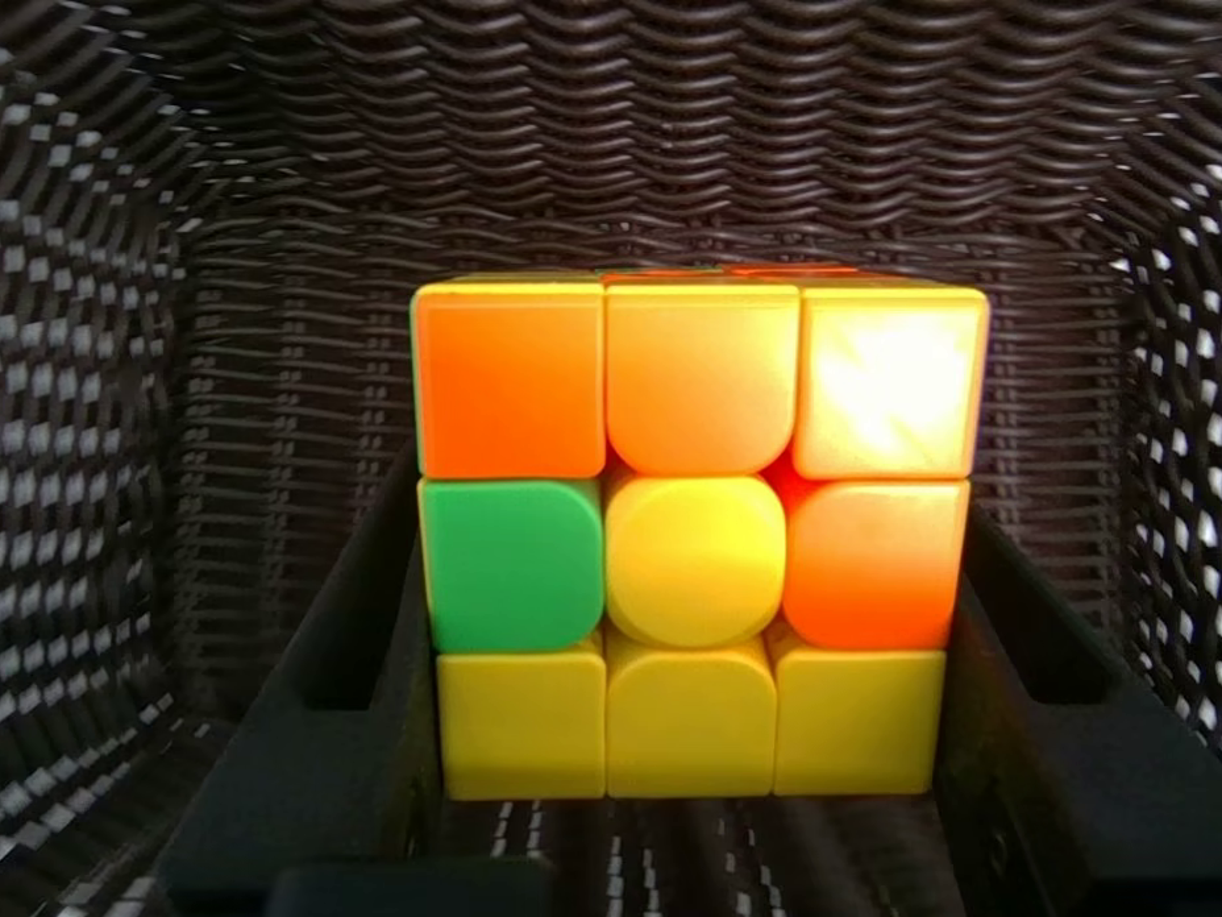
the puzzle cube measured width (millimeters):
20
